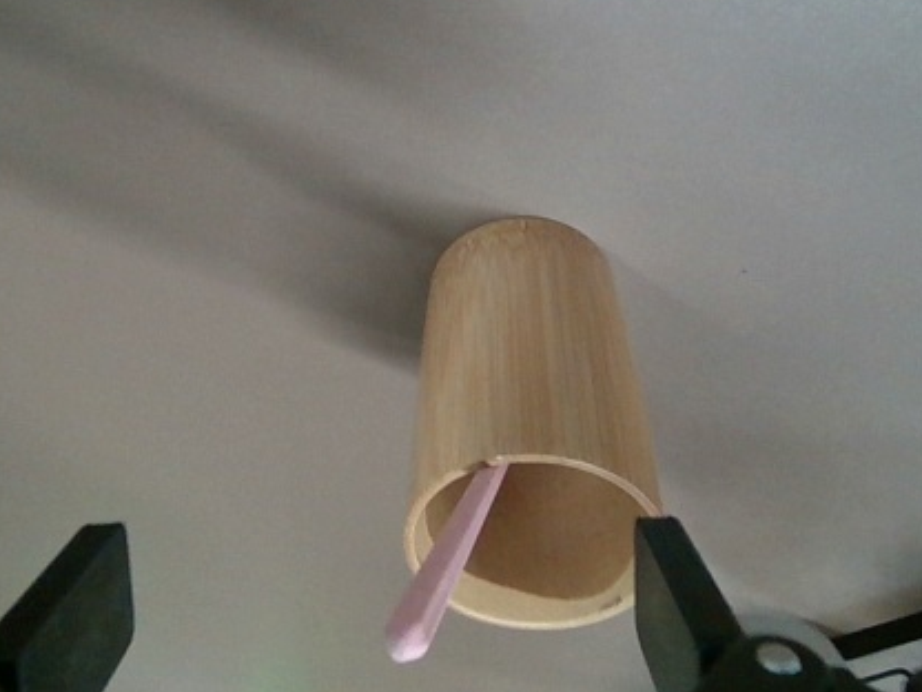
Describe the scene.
A light wooden cylinder with a pink stick poking out of it sits on a plain pale grey surface. Soft shadows stretch away from it, and dark gripper fingers show at the lower left and right.
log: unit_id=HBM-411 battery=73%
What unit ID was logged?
HBM-411
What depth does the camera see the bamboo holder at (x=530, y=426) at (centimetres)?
Around 24.6 cm
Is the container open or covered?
Open, with no lid
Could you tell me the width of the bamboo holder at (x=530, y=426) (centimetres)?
Around 7.4 cm
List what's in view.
Wooden cylinder, pink stick, dark gripper fingers, pale surface
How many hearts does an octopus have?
An octopus has three hearts.
